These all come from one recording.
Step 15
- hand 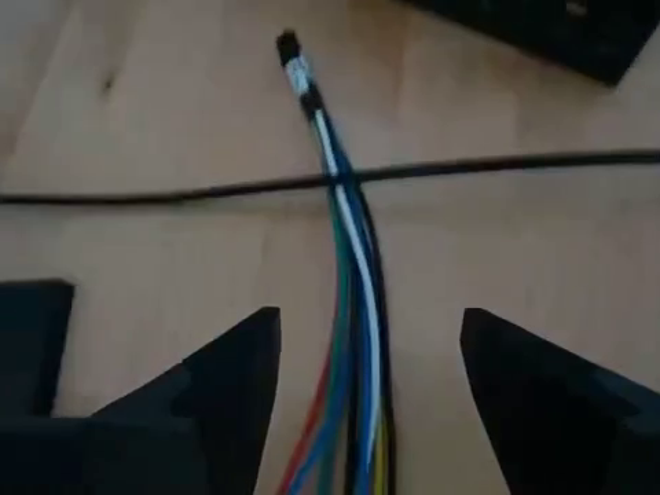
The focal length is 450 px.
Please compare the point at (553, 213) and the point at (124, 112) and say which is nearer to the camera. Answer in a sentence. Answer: Of the point at (553, 213) and the point at (124, 112), the shallower in depth is the point at (553, 213).
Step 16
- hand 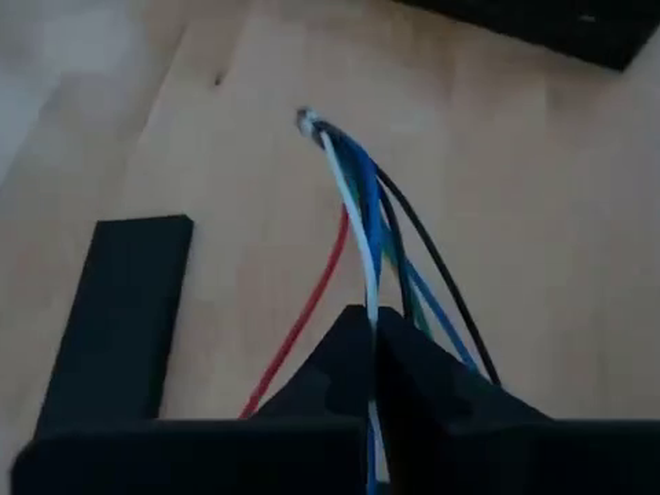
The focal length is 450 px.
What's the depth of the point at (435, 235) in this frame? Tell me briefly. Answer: The depth at the point at (435, 235) is 19.3 centimetres.
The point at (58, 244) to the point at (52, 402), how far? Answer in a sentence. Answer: As the crow flies, the point at (58, 244) to the point at (52, 402) is 8.8 centimetres.
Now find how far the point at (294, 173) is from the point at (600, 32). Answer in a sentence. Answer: The direct distance between the point at (600, 32) and the point at (294, 173) works out to 15.3 centimetres.
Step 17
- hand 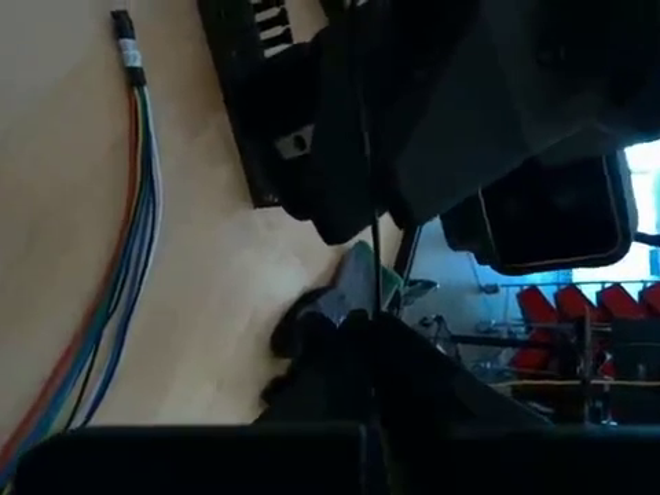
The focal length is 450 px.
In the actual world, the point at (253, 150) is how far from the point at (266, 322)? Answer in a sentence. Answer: The distance of the point at (253, 150) from the point at (266, 322) is about 24.7 centimetres.
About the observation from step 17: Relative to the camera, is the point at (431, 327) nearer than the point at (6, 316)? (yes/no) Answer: No.
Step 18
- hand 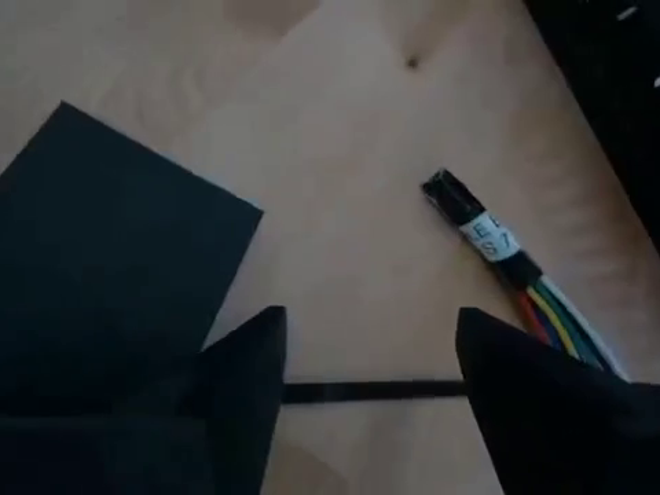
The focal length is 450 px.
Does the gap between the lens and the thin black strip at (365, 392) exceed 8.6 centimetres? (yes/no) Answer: Yes.
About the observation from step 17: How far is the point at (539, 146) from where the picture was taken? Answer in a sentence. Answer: The z-distance from the camera to the point at (539, 146) is 9.1 centimetres.
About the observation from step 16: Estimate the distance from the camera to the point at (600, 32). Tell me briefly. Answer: The depth of the point at (600, 32) is 20.1 centimetres.
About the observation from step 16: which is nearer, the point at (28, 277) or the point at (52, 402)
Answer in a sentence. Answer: Between the point at (52, 402) and the point at (28, 277), the nearer to the camera turns out to be the point at (52, 402).
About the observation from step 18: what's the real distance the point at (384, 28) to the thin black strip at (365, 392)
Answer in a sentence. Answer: The actual distance between the point at (384, 28) and the thin black strip at (365, 392) is close to 11.8 centimetres.
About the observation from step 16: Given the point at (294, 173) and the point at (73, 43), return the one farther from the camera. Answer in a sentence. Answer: Of the pair the point at (294, 173) and the point at (73, 43), the one farther out is the point at (73, 43).
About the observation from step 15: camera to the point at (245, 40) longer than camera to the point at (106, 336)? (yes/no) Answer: Yes.
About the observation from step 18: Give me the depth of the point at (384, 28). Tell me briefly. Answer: The depth at the point at (384, 28) is 15.1 centimetres.
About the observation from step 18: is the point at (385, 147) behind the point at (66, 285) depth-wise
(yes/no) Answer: Yes.
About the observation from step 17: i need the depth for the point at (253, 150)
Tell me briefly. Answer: The point at (253, 150) is at a depth of 18.0 centimetres.
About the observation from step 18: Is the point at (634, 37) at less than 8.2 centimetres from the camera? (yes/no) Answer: No.
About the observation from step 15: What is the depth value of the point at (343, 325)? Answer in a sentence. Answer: The point at (343, 325) appears at a camera distance of 15.5 centimetres.
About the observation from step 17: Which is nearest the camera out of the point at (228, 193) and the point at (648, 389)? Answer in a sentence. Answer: The nearer to the camera, of the point at (228, 193) and the point at (648, 389), is the point at (228, 193).
